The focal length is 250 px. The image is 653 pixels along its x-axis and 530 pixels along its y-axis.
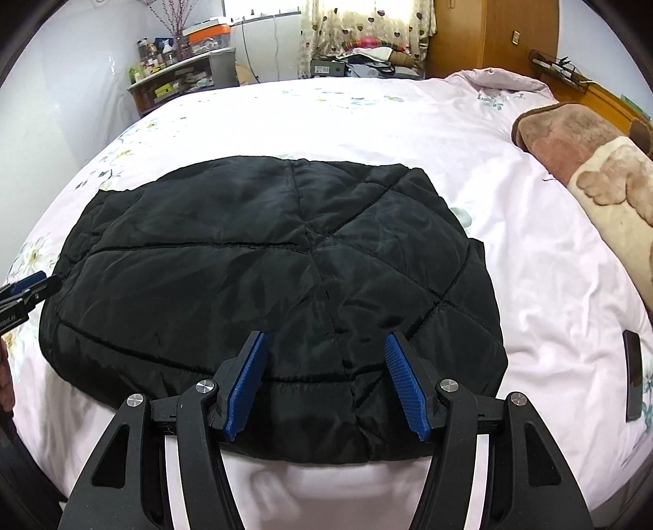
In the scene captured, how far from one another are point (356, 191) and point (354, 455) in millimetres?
168

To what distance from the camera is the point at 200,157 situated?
41.5 centimetres

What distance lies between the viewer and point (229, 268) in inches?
5.41

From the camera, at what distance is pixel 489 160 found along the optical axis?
0.386 metres

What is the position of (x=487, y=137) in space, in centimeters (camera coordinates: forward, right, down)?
(46.2, 40.6, -34.0)

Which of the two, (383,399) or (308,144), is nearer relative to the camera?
(383,399)

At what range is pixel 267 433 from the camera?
0.101 metres

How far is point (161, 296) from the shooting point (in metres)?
0.126

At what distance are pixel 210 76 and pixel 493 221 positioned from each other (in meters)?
1.731

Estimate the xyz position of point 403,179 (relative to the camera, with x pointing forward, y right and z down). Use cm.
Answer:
(19.1, 6.5, -7.8)

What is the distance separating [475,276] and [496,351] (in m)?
0.053

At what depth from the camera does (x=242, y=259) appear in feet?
0.462

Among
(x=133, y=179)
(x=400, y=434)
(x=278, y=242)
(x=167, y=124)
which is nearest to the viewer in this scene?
(x=400, y=434)

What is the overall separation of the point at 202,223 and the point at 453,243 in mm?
173

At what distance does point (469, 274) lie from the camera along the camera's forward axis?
0.147m

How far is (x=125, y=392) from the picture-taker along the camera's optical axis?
104mm

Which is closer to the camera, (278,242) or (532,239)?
(278,242)
